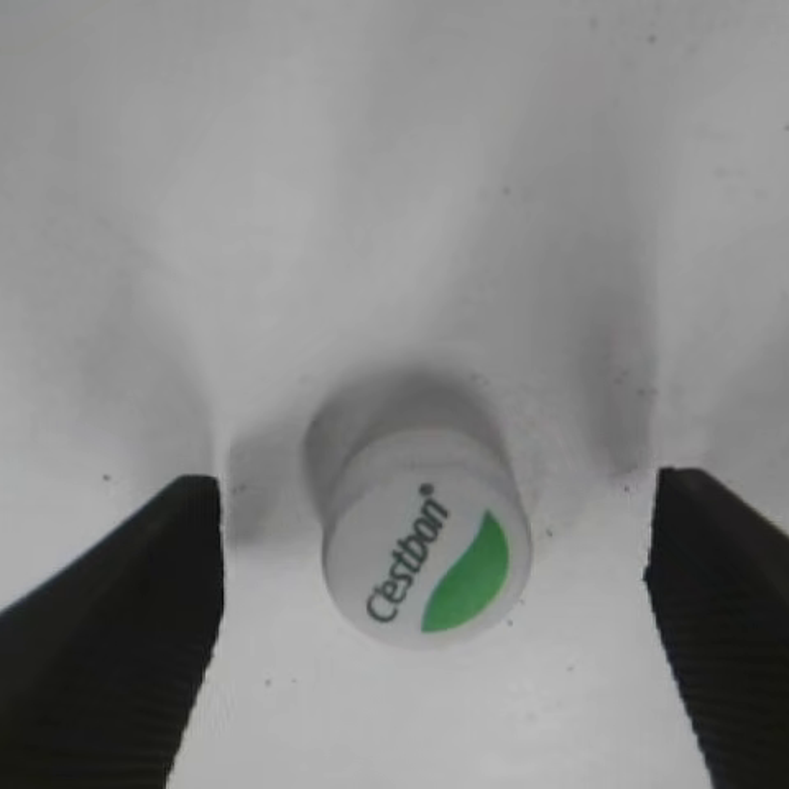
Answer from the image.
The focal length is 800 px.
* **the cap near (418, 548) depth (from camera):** 4.5 in
